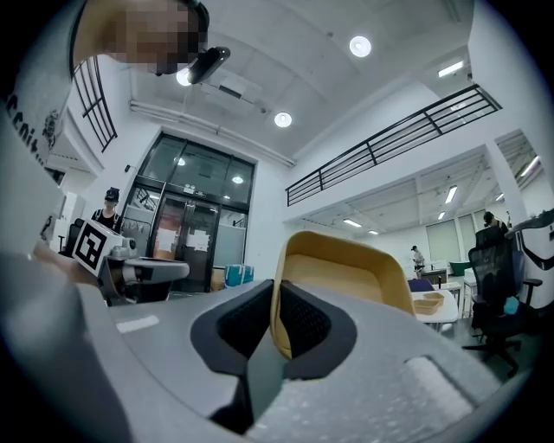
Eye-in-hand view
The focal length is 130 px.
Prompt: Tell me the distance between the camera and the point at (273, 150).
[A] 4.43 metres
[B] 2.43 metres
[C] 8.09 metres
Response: A

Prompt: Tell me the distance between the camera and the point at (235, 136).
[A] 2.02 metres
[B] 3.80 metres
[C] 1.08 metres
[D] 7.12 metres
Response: B

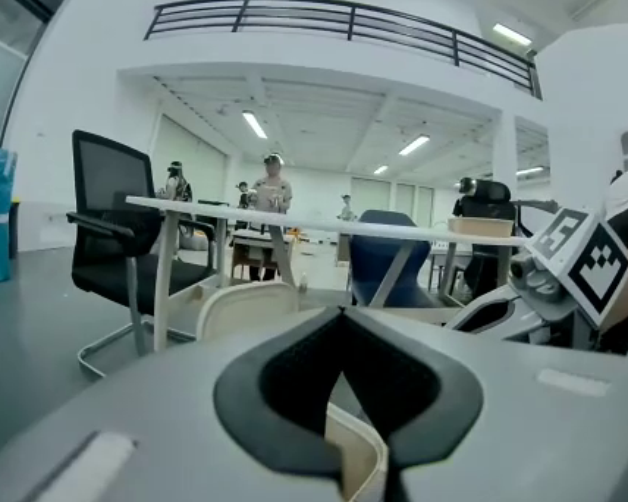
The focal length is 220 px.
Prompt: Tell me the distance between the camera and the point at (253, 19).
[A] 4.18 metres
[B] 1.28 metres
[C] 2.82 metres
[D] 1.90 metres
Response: D

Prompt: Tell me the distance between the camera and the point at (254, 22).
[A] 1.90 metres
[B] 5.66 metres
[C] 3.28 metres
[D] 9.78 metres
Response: A

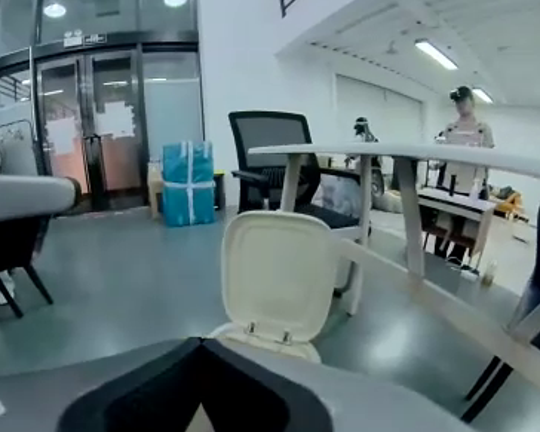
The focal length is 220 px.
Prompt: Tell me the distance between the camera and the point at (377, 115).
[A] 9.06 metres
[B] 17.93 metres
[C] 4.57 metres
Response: C

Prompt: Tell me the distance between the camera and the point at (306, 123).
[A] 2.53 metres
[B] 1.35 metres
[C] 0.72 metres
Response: B

